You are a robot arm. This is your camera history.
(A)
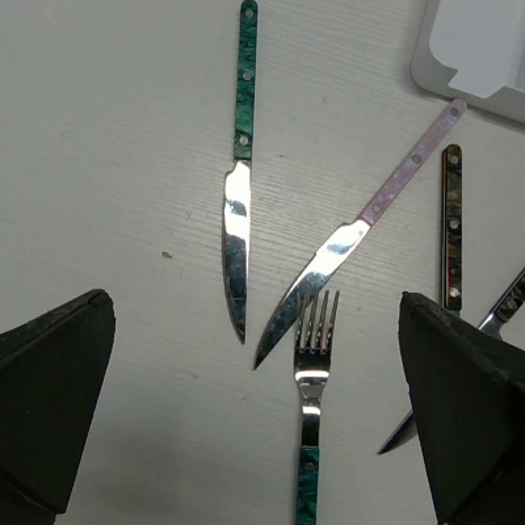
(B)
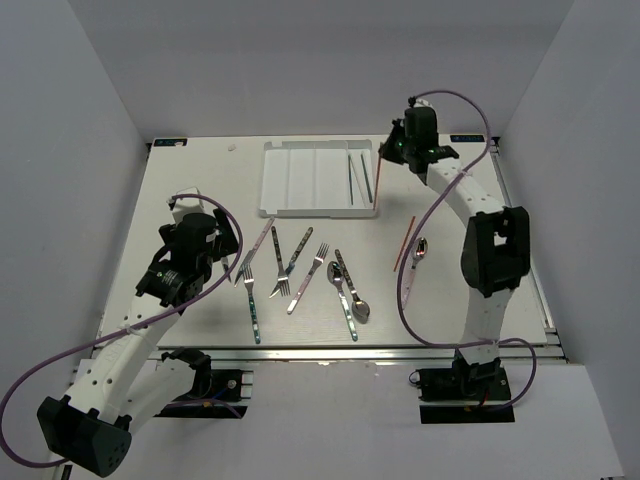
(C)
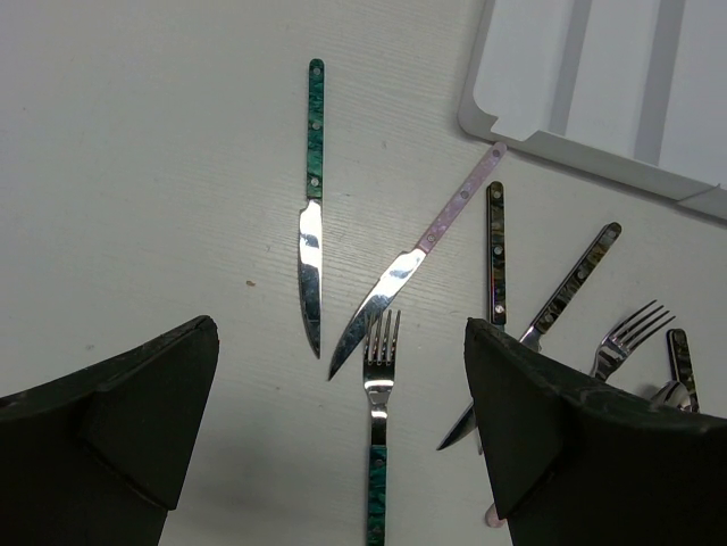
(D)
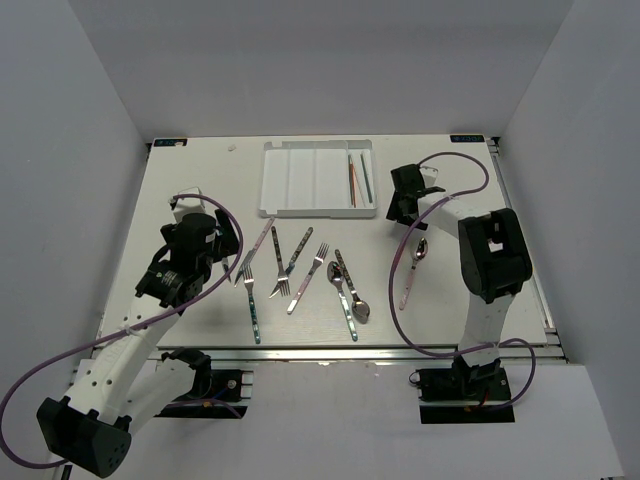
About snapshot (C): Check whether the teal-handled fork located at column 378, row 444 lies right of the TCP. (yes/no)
Yes
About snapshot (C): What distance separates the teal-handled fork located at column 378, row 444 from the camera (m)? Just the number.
0.322
